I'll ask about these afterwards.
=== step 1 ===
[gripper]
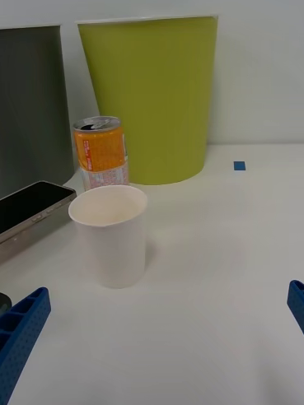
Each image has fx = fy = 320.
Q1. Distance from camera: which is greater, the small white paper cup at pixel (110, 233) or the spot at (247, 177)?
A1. The spot at (247, 177)

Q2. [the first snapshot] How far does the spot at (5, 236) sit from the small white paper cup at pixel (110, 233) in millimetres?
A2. 132mm

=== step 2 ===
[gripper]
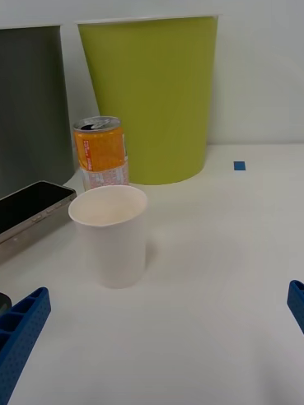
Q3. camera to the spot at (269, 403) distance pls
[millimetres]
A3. 212mm

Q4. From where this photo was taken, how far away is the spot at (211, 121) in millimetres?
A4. 613mm

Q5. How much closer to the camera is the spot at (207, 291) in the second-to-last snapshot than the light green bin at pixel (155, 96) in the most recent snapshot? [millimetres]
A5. 120mm

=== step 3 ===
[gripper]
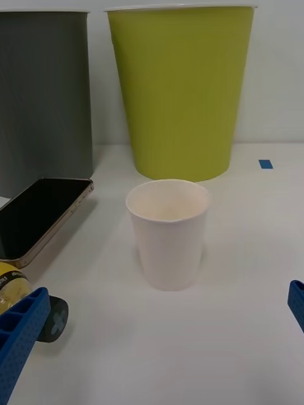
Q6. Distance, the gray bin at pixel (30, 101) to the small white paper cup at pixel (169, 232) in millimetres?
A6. 255mm

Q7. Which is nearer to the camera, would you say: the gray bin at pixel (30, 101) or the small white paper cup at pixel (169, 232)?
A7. The small white paper cup

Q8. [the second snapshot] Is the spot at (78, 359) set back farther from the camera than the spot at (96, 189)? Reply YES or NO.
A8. NO

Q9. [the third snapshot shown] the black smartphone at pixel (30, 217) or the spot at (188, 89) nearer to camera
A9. The black smartphone at pixel (30, 217)

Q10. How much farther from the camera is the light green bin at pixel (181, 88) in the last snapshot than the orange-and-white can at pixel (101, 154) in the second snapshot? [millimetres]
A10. 61mm

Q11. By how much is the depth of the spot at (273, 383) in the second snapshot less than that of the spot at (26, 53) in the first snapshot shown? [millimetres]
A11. 179mm

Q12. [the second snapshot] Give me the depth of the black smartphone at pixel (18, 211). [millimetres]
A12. 381mm

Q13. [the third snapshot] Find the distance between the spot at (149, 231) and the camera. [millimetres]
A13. 249mm

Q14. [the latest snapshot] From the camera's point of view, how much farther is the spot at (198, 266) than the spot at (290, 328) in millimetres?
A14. 50mm

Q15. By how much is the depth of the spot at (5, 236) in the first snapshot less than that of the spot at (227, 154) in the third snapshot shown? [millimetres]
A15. 158mm

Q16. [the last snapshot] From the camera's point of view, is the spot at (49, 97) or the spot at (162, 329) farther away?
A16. The spot at (49, 97)

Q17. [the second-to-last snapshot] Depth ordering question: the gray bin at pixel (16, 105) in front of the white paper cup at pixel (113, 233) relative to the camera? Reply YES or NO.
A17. NO

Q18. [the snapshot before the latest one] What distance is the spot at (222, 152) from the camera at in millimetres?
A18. 593mm

